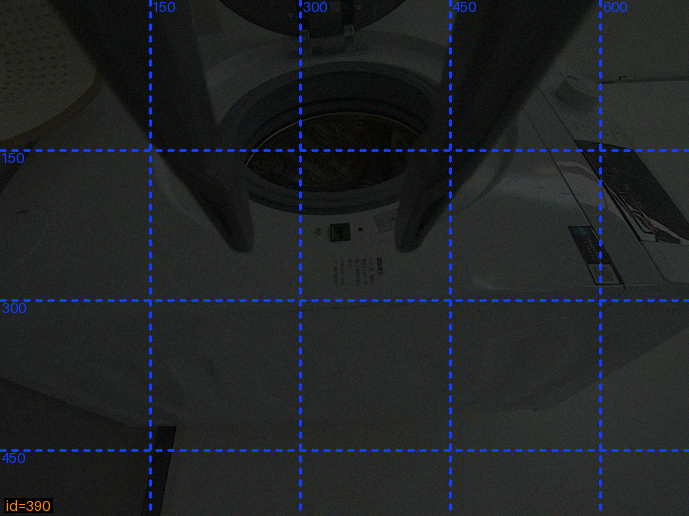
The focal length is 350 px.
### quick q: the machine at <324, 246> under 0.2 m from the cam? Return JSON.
{"estimate": false}

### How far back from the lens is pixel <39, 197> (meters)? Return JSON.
{"estimate_m": 0.426}

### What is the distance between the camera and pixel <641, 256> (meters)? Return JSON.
{"estimate_m": 0.327}

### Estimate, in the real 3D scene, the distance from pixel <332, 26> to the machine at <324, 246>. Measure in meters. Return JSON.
{"estimate_m": 0.436}

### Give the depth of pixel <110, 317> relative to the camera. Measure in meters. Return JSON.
{"estimate_m": 0.319}

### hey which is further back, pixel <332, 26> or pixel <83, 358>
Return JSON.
{"estimate": "pixel <332, 26>"}

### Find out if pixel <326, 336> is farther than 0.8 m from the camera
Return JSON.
{"estimate": false}

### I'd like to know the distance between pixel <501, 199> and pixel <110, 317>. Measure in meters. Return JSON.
{"estimate_m": 0.399}

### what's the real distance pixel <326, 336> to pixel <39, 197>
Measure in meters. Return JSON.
{"estimate_m": 0.408}

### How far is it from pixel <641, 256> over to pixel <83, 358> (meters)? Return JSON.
{"estimate_m": 0.584}

